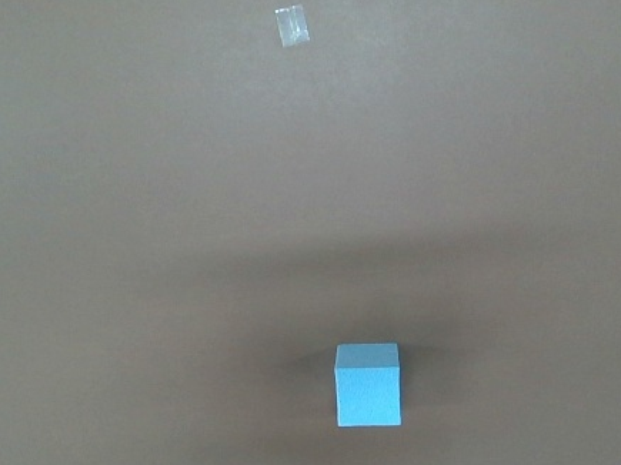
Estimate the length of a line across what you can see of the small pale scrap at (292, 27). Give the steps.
Physical size ≈ 2.9 cm
Endpoints: (288, 8), (296, 43)
Size in the image = sqrt((296 - 288)^2 + (43 - 8)^2) = 36 px
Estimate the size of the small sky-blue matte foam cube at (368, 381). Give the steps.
Physical size ≈ 7.9 cm
Endpoints: (368, 344), (368, 425)
Size in the image = 425 - 344 = 81 px
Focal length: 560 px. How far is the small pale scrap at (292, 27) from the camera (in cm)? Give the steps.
Distance from the camera = focal length * physical size / size in the image = 560 * 2.9 / 36 = 45.1 cm
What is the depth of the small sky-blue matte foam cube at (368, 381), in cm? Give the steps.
Distance from the camera = focal length * physical size / size in the image = 560 * 7.9 / 81 = 54.6 cm
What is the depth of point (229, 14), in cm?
47.4
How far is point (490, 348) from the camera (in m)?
0.56
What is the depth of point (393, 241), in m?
0.53
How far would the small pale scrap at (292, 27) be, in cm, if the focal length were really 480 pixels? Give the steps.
Distance from the camera = focal length * physical size / size in the image = 480 * 2.9 / 36 = 38.7 cm
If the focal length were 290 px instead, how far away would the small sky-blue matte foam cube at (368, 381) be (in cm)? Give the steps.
Distance from the camera = focal length * physical size / size in the image = 290 * 7.9 / 81 = 28.3 cm
